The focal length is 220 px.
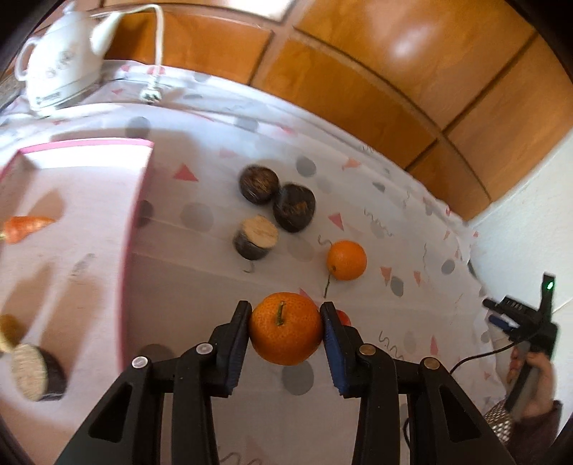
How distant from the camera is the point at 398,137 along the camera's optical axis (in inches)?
14.82

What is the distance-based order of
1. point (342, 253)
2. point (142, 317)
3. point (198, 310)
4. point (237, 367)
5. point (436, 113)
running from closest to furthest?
1. point (237, 367)
2. point (142, 317)
3. point (198, 310)
4. point (342, 253)
5. point (436, 113)

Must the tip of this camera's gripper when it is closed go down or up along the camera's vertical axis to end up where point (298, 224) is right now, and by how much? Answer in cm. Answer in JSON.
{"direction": "up", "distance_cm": 5.9}

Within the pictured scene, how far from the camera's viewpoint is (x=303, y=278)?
0.665 ft

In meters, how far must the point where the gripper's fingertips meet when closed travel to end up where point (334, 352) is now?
0.057

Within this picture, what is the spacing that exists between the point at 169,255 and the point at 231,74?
338 millimetres

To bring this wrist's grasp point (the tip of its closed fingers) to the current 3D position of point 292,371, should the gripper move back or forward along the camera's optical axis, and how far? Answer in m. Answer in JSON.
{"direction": "forward", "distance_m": 0.021}

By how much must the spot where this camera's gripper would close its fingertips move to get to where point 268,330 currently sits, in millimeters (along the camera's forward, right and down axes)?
(-42, -7, -1)

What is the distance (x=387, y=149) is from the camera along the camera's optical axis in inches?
16.00

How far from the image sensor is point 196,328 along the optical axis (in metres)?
0.137

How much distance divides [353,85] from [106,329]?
0.463 metres

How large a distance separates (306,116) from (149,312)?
0.376 meters

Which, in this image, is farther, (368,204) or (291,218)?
(368,204)

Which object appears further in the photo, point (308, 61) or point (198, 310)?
point (308, 61)

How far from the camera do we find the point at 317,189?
0.282m

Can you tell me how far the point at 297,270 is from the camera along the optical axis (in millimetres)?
205

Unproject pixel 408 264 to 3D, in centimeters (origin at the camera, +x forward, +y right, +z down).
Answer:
(30.6, 19.4, 2.4)

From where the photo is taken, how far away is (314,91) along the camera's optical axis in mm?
316

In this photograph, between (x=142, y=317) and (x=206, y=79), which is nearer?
(x=142, y=317)

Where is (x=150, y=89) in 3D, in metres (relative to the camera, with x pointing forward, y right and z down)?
(0.198, -0.183, -0.219)

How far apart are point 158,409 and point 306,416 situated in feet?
0.412

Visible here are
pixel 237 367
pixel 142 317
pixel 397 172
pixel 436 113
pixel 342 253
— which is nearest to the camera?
pixel 237 367

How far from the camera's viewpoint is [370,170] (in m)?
0.315

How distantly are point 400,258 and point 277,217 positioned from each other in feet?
0.683

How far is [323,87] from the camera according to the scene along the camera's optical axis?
12.13 inches

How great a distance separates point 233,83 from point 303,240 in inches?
11.73

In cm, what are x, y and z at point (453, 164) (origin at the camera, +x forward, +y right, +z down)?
(40.2, 42.4, -21.3)
